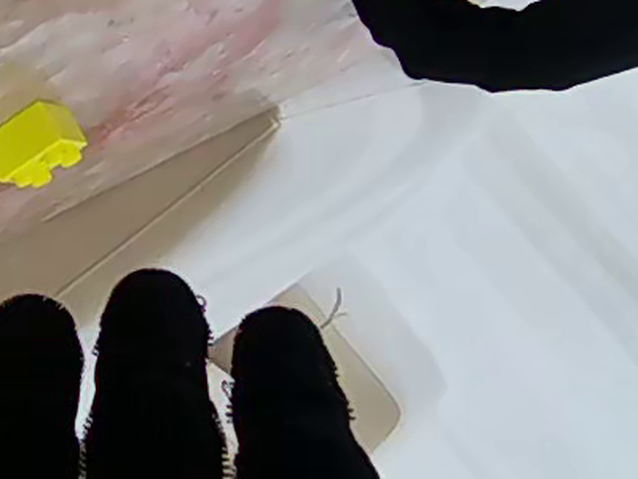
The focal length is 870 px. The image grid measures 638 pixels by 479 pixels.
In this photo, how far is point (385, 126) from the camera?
2.352 feet

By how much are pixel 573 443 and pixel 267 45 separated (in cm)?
40.1

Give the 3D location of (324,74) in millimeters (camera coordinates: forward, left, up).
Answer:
(619, -2, 116)

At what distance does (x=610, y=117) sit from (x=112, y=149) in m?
0.517

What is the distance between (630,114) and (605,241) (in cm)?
13.7

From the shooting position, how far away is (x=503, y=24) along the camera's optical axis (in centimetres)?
41.0

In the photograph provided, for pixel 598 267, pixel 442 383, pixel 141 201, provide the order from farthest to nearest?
pixel 598 267, pixel 442 383, pixel 141 201

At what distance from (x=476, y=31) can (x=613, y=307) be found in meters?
0.400

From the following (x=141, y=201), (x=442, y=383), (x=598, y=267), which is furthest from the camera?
(x=598, y=267)

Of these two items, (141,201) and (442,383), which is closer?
(141,201)

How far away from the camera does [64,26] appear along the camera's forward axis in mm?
269

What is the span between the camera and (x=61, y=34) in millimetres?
275

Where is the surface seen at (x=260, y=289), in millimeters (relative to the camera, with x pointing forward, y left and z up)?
(610, 43, -34)

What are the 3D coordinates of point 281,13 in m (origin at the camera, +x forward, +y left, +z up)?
(0.409, 0.019, 0.106)

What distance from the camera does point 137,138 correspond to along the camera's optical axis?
1.530 ft

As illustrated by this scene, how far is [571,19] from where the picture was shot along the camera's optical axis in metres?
0.385

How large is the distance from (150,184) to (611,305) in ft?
1.280

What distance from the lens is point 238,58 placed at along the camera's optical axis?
0.437 meters

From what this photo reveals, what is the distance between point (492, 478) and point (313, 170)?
25.0 cm

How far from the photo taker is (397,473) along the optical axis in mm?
616

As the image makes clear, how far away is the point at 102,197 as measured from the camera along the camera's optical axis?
567mm
